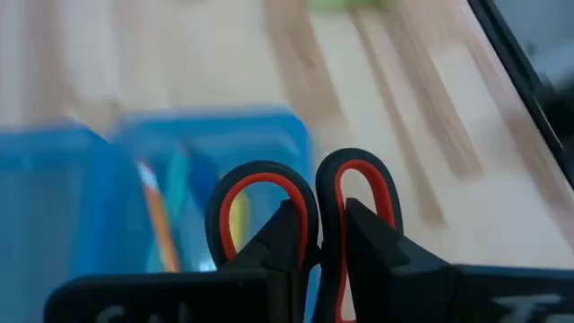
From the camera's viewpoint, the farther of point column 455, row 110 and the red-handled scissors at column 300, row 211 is point column 455, row 110.
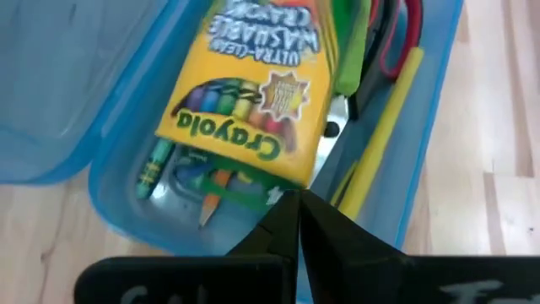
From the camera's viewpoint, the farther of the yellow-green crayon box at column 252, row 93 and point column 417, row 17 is point column 417, row 17.
